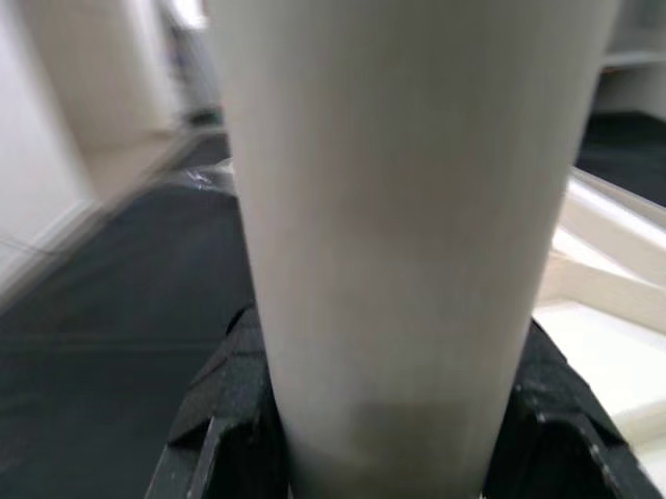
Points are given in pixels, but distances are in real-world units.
Could you work out the distance between the point at (285, 348) and the point at (505, 447)? -> About 0.03 meters, straight-line.
Distance of the point at (283, 440) from the lens? -> Somewhere near 0.06 meters.
Please tell me whether the point at (340, 83) or the point at (607, 280) is farther from the camera. -> The point at (607, 280), it's more distant.
What depth would a depth sensor at the camera report for the point at (285, 348)? -> 0.06 meters or so.
what is distance of the point at (505, 447) to the camera -> Roughly 0.06 meters.
What's the depth to the point at (443, 409)? -> It's about 0.05 meters away.
